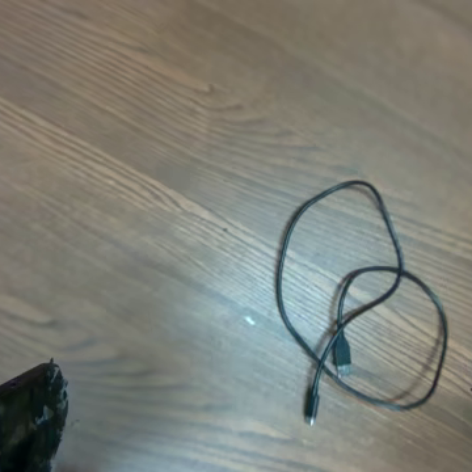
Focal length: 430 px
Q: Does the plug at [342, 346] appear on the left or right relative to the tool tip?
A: right
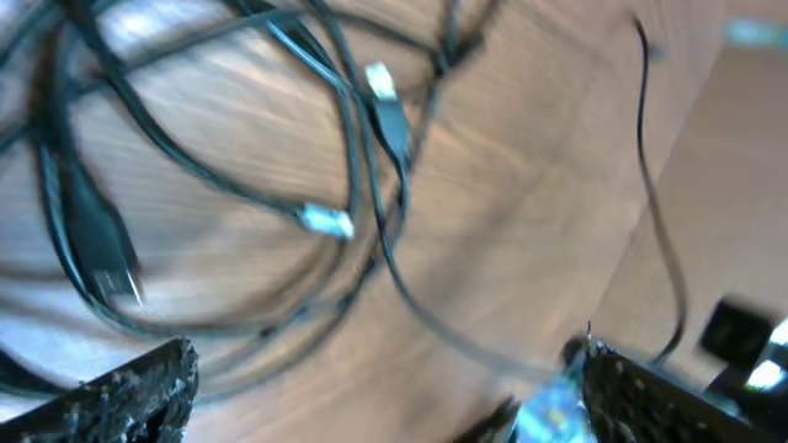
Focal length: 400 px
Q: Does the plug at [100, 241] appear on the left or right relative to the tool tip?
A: left
